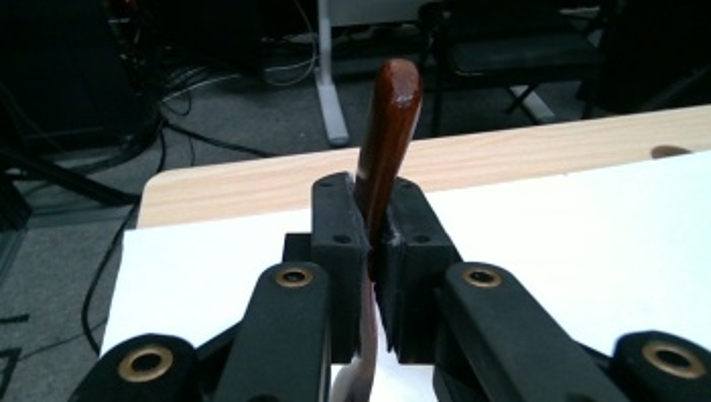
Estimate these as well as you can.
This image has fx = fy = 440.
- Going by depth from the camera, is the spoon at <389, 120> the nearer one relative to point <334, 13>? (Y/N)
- Y.
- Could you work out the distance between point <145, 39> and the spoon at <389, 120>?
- 1.845 m.
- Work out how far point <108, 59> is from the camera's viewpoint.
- 1.214 m.
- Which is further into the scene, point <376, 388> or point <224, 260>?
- Point <224, 260>.
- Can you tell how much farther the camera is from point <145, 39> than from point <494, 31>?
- 0.499 m.
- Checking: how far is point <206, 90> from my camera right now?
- 1.708 m.
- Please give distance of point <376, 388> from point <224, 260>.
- 0.154 m.
